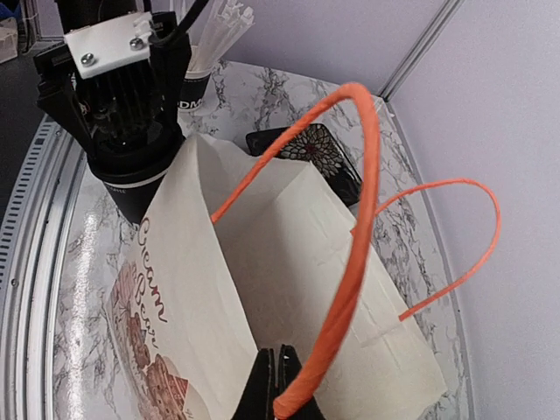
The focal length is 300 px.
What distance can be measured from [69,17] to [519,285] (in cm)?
70.9

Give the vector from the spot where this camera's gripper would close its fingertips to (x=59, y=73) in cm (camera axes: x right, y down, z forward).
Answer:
(-14.6, -14.3, 6.3)

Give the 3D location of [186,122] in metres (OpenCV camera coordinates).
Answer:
(-0.163, -0.163, 0.543)

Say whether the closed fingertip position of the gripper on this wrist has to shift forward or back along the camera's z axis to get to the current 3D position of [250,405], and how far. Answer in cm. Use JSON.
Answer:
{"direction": "back", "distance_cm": 3.2}

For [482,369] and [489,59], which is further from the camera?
[489,59]

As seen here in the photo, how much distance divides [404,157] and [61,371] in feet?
2.671

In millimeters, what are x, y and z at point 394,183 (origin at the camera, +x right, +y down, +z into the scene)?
(275, -56, 645)

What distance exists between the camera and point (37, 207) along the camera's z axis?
37.3cm

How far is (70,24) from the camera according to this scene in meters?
0.144

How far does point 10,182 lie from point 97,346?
1.028 ft

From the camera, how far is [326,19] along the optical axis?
2.121ft

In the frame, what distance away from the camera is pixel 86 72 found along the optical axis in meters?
0.112

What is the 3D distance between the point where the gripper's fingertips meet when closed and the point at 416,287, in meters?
0.518

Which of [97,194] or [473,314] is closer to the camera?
[97,194]

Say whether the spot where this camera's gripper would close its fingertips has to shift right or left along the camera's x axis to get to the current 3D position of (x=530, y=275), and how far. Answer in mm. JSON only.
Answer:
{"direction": "right", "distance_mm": 468}

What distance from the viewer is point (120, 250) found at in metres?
0.391

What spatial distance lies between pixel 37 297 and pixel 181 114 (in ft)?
1.352

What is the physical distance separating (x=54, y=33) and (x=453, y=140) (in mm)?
1033

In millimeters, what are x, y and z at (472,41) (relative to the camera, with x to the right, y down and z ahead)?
(480, -400, 539)

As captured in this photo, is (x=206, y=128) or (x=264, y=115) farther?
(x=264, y=115)

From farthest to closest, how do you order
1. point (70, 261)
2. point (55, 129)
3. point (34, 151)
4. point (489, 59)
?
point (489, 59)
point (55, 129)
point (34, 151)
point (70, 261)

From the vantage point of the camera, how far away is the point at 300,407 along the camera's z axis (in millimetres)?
60

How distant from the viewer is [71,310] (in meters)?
0.327

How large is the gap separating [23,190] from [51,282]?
0.169 m

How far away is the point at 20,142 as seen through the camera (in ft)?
1.337

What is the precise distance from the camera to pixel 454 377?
448 mm

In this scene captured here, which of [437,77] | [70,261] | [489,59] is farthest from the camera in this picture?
[437,77]
